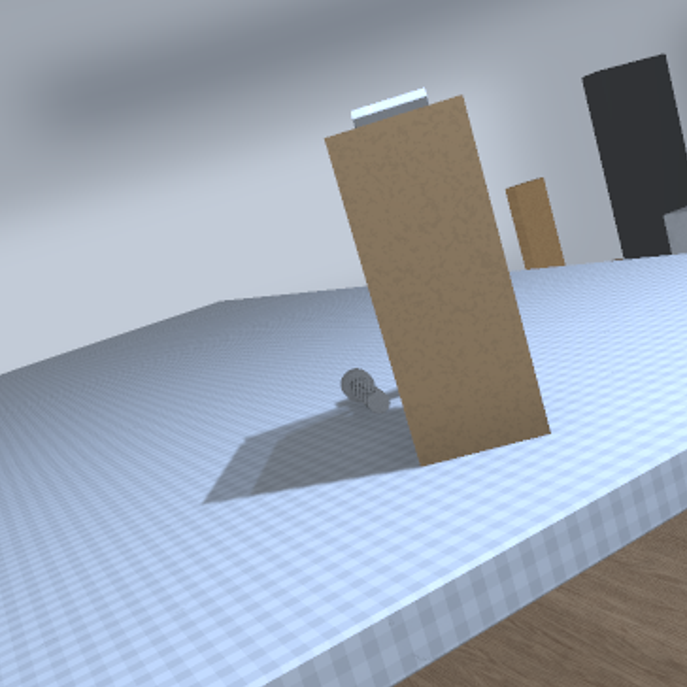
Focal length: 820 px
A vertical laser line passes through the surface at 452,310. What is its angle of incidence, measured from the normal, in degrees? 90
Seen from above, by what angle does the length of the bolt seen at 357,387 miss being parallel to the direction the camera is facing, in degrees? 8
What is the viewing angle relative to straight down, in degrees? 81
